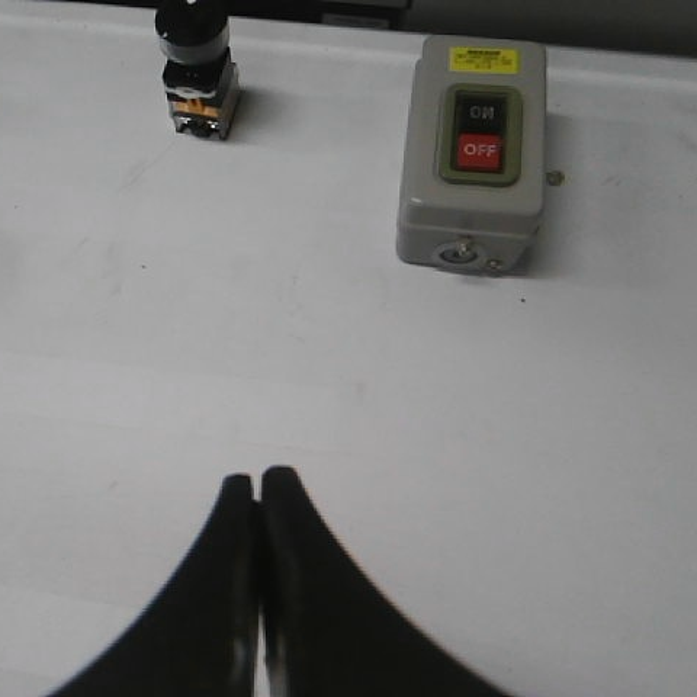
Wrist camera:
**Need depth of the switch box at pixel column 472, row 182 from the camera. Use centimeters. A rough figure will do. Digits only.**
30

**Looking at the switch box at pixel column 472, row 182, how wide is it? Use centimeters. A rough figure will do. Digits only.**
6

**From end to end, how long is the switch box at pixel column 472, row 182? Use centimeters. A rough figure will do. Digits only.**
11

